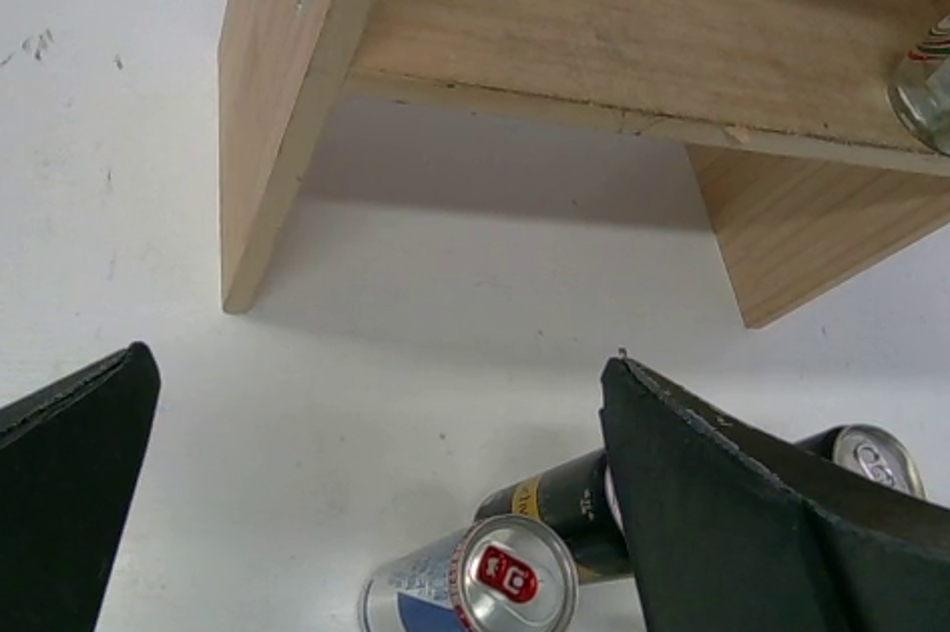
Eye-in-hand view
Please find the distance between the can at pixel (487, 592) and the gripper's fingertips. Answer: 0.187m
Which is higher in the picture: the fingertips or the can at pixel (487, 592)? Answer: the fingertips
